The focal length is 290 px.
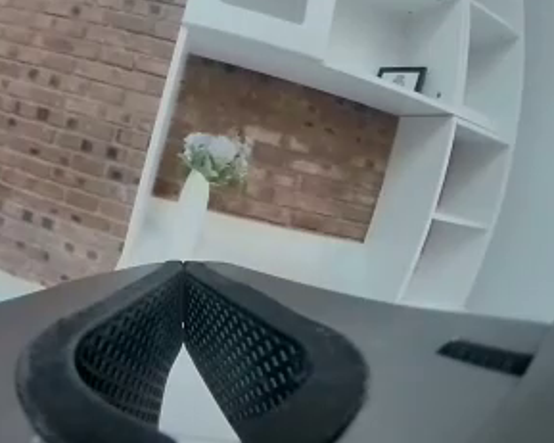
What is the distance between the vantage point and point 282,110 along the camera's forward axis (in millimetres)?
858

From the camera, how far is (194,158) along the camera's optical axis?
0.62 m

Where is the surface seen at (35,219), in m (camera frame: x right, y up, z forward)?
(-0.762, -0.051, 0.749)

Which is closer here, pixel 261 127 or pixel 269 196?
pixel 261 127

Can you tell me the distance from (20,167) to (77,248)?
0.33 metres

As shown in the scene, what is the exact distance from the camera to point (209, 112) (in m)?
0.79

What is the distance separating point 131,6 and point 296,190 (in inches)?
30.87

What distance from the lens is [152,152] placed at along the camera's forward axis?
0.52 m

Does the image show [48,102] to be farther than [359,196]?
No

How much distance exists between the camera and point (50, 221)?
76.7 cm

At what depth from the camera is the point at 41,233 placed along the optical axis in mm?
771

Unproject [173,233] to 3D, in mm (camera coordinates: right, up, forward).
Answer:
(-248, -37, 699)

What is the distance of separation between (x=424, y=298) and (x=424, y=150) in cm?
59.3

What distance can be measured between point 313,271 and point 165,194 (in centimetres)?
49.3

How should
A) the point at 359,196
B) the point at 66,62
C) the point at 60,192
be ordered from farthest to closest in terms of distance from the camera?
the point at 359,196 → the point at 60,192 → the point at 66,62

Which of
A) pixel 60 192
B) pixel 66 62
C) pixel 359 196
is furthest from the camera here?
pixel 359 196

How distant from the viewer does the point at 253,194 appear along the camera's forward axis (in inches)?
36.45

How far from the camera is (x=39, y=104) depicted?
62.2cm

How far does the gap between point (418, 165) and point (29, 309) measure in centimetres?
89.8

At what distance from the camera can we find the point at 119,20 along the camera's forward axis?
60.9cm

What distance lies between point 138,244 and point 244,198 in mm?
374

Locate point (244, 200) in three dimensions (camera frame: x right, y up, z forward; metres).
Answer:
(-0.099, 0.064, 0.923)
